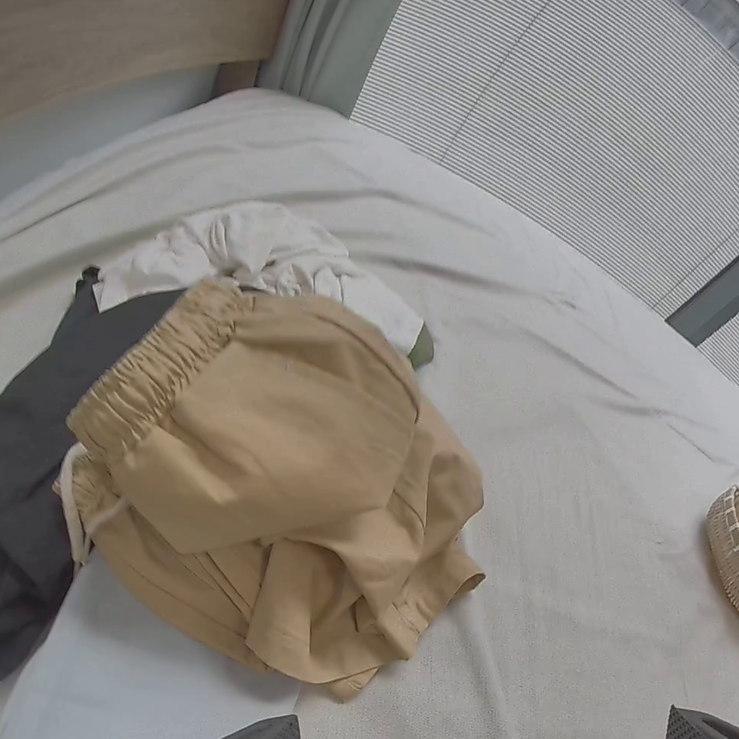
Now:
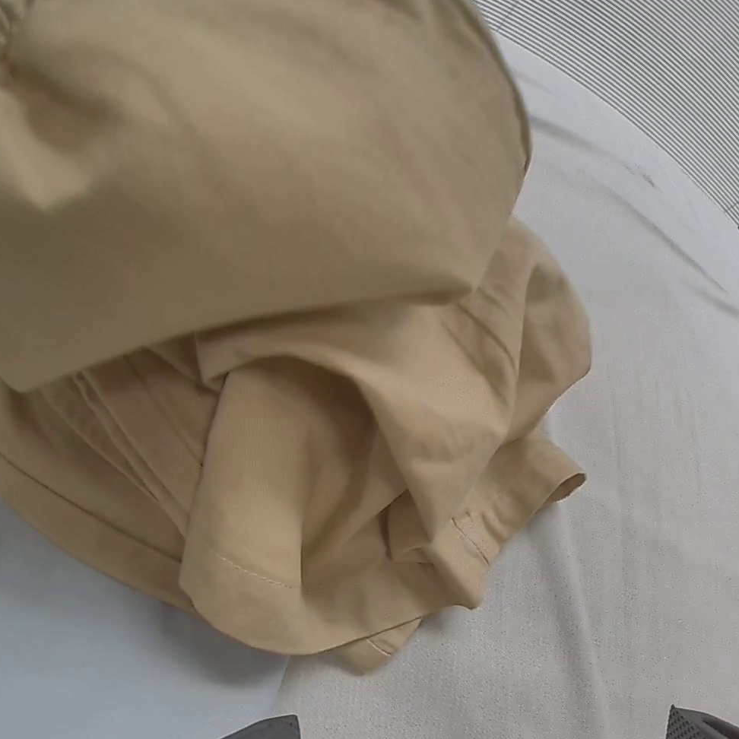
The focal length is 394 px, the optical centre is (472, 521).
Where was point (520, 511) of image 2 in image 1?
[440, 600]
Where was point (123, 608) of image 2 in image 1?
[208, 659]
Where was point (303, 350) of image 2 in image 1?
[310, 539]
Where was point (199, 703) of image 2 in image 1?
[250, 712]
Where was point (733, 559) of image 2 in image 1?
[631, 622]
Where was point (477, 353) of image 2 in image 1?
[400, 515]
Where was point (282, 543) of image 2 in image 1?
[301, 623]
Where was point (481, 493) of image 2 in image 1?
[415, 589]
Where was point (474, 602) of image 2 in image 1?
[409, 657]
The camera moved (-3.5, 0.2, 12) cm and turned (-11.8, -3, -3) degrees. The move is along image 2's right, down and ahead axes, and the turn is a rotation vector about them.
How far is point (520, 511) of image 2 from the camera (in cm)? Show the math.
Match in image 1: (440, 600)
Lens distortion: small
Corrected for the turn = (440, 600) rotated by (11.8, 3, 3) degrees = (459, 517)
Parallax in x = 459 - 520 = -61 px
Pixels from centre = 459 - 472 = -13 px
Depth = (focal length * move right - pixels from centre * move ahead) / parallax = (394 * (-3.5) - (-13) * 12) / (-61) = (-1379 - (-156)) / (-61) = -1223 / (-61) = 20.0 cm
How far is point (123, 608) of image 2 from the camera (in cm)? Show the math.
Match in image 1: (208, 659)
Lens distortion: too large to triangulate
Depth by eye ≈ 10.2 cm
